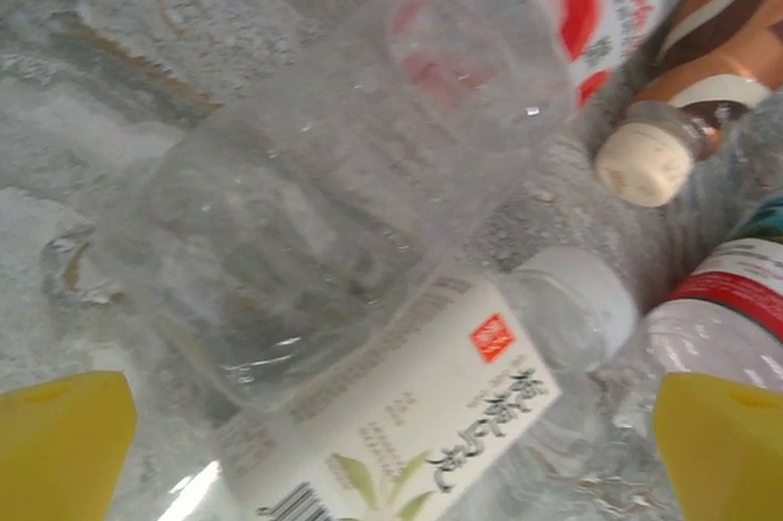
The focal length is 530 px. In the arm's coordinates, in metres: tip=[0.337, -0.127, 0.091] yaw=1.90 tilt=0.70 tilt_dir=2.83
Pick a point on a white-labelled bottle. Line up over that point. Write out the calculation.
White-labelled bottle: at (412, 412)
Spot straight below the gripper: (344, 376)
Gap right in the picture ≈ 0.018 m
Gap up in the picture ≈ -0.012 m
Picture right, in the arm's axes = (cos(yaw), sin(yaw)) = (cos(1.90), sin(1.90)) = (-0.323, 0.946)
Picture up, in the arm's axes = (-sin(yaw), cos(yaw)) = (-0.946, -0.323)
Move = gap right × picture right + gap up × picture up = 0.018 × (-0.323, 0.946) + (-0.012) × (-0.946, -0.323) = (0.006, 0.021) m
New position = tip + move = (0.337, -0.127) + (0.006, 0.021) = (0.343, -0.106) m
Length of the move = √(0.006² + 0.021²) = 0.022 m
Already lined up (within 0.02 m)? 0.022 ≥ 0.02, so no
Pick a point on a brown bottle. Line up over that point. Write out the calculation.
Brown bottle: at (731, 23)
Spot straight below the gripper: (344, 376)
Gap right in the picture ≈ 0.162 m
Gap up in the picture ≈ 0.115 m
Picture right, in the arm's axes = (cos(yaw), sin(yaw)) = (cos(1.90), sin(1.90)) = (-0.323, 0.946)
Picture up, in the arm's axes = (-sin(yaw), cos(yaw)) = (-0.946, -0.323)
Move = gap right × picture right + gap up × picture up = 0.162 × (-0.323, 0.946) + 0.115 × (-0.946, -0.323) = (-0.161, 0.116) m
New position = tip + move = (0.337, -0.127) + (-0.161, 0.116) = (0.176, -0.011) m
Length of the move = √((-0.161)² + 0.116²) = 0.198 m
Already lined up (within 0.02 m)? 0.198 ≥ 0.02, so no
